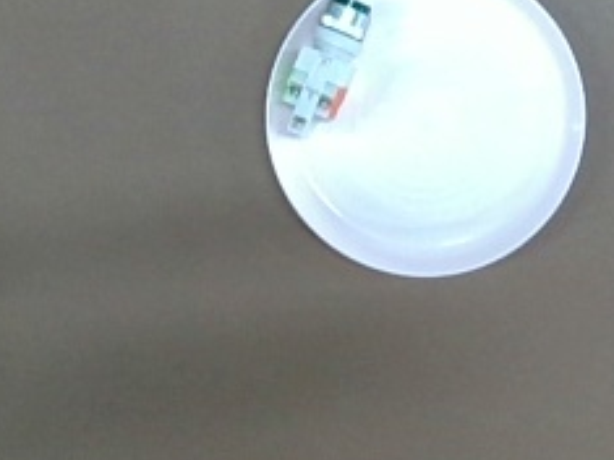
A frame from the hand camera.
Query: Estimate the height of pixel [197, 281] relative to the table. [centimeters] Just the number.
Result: 0.0
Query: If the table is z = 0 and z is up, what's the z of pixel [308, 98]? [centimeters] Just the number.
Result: 3.7
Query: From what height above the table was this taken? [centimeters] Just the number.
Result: 60.1
